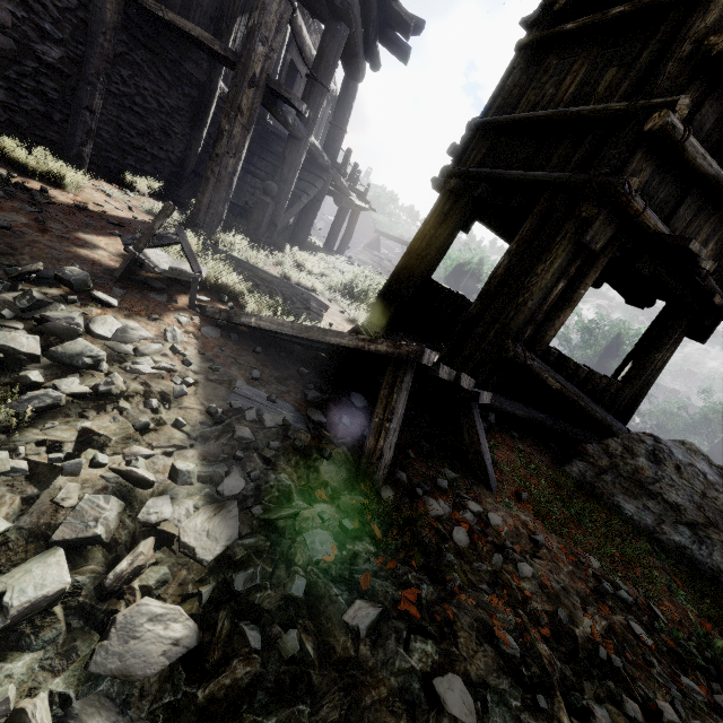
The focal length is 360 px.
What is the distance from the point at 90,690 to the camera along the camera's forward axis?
3.70ft

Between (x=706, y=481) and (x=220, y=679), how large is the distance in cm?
522

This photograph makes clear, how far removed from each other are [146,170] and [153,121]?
821mm

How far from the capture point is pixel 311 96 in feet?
22.4

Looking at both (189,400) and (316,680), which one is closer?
(316,680)

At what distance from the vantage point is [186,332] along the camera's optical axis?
2.78 m

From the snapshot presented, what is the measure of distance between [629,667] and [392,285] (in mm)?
6043

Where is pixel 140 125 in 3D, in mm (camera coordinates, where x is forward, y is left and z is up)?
(6168, 3768, 4019)

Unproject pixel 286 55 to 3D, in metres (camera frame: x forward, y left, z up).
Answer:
(9.44, 1.96, 7.98)

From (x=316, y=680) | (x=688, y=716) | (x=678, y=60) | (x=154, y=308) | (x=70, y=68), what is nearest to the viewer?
(x=316, y=680)

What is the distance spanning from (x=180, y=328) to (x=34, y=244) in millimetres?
1308

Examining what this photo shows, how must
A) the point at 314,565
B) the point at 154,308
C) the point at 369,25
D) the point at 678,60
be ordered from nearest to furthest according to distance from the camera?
the point at 314,565 → the point at 154,308 → the point at 678,60 → the point at 369,25

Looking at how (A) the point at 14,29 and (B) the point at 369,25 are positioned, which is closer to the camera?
(A) the point at 14,29

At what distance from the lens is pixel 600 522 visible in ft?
10.8

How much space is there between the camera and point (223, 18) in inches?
264

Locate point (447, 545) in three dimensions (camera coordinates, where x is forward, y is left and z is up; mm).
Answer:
(2023, -484, -1028)

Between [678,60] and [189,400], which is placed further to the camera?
[678,60]

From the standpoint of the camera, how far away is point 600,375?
17.1 ft

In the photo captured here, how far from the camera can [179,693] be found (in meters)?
1.18

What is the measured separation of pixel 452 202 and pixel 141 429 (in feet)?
20.2

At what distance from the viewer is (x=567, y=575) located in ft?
7.75

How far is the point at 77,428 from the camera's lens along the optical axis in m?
1.74

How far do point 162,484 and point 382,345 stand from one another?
1363 mm
